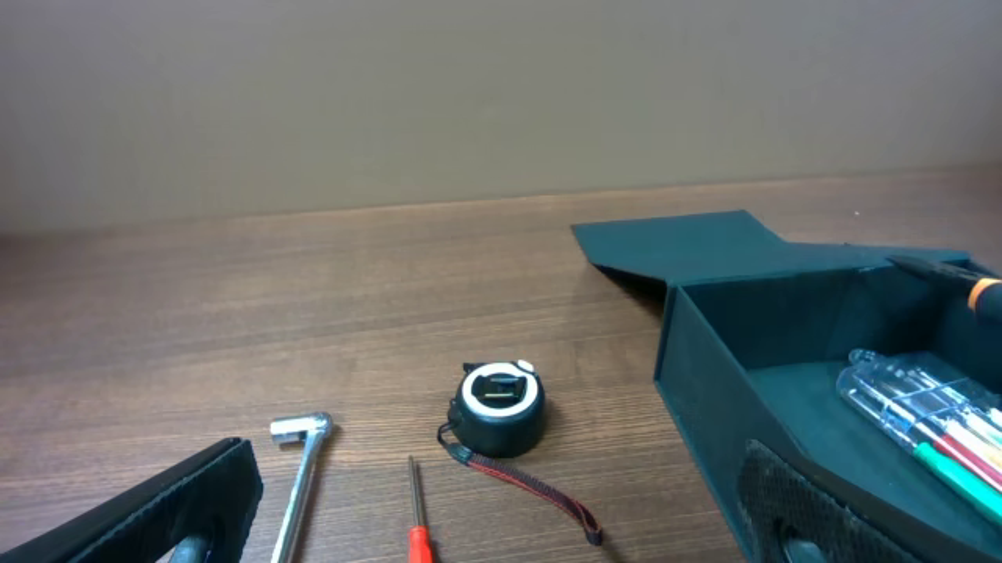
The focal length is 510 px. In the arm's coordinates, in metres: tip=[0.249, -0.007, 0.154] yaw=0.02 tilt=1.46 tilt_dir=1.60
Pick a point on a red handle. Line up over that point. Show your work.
Red handle: at (418, 537)
Spot straight below the gripper: below the picture
Offset right in the picture ~ -0.045 m
Offset up in the picture ~ 0.079 m
Picture right, in the arm's axes = (cos(yaw), sin(yaw)) = (cos(0.02), sin(0.02)) = (1.000, 0.020)
Picture up, in the arm's axes = (-sin(yaw), cos(yaw)) = (-0.020, 1.000)
Move = offset right * picture right + offset up * picture up = -0.045 * (1.000, 0.020) + 0.079 * (-0.020, 1.000) = (-0.047, 0.078) m
Goal = tip + move = (0.249, -0.007) + (-0.047, 0.078) = (0.202, 0.071) m
Distance to move = sqrt((-0.047)**2 + 0.078**2) = 0.091 m
Lined up already (within 0.02 m)? 0.091 >= 0.02, so no
